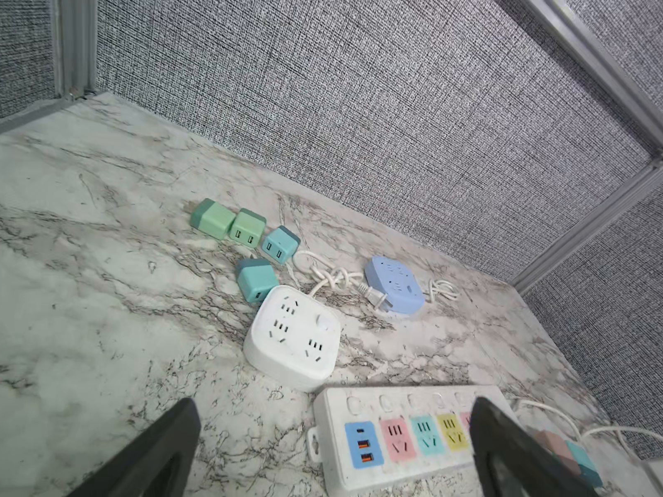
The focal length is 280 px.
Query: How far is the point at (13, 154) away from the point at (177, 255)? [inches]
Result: 8.0 in
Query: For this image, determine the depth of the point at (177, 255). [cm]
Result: 32.1 cm
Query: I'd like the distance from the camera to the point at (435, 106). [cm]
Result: 58.1 cm
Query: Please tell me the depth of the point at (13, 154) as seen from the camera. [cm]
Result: 30.3 cm
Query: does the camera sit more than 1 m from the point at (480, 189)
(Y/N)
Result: N
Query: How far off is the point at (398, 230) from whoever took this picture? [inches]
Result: 29.4 in
